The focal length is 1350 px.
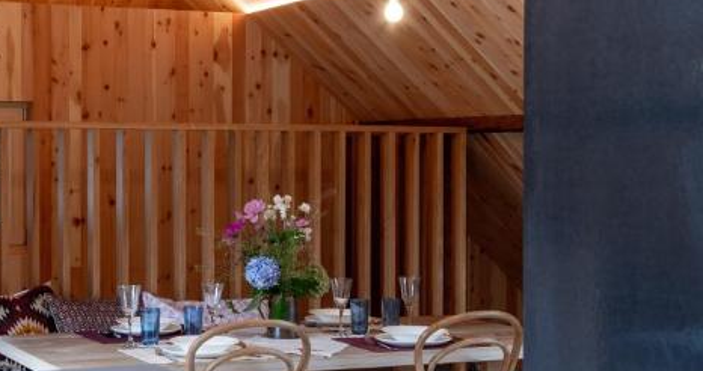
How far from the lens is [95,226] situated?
19.8ft

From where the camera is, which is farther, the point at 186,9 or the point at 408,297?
the point at 186,9

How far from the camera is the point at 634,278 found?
96.9 inches

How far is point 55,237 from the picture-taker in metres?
6.77

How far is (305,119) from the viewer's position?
7.52 m

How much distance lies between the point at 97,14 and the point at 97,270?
156cm

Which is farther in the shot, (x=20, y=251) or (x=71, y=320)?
(x=20, y=251)

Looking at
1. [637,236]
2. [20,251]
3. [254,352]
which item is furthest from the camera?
[20,251]

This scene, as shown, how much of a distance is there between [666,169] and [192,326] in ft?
8.68

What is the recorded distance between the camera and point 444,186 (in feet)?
24.3

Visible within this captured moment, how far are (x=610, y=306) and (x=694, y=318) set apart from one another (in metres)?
0.20

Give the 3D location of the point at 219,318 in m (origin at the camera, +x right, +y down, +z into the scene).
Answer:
(-0.50, 0.51, 5.11)

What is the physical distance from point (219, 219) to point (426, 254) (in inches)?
43.8

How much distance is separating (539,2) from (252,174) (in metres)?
4.65

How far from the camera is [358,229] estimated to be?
7066 mm

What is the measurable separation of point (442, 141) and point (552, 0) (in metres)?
4.06

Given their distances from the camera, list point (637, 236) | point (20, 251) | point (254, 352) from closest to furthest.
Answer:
point (637, 236), point (254, 352), point (20, 251)

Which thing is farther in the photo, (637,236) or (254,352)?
(254,352)

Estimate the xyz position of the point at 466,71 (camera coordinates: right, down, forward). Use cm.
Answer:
(52, -52, 627)

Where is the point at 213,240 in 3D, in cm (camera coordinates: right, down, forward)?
(-68, 27, 663)

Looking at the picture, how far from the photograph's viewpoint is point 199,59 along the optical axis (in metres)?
7.27

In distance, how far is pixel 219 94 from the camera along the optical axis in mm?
7328

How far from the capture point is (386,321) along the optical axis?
509 cm
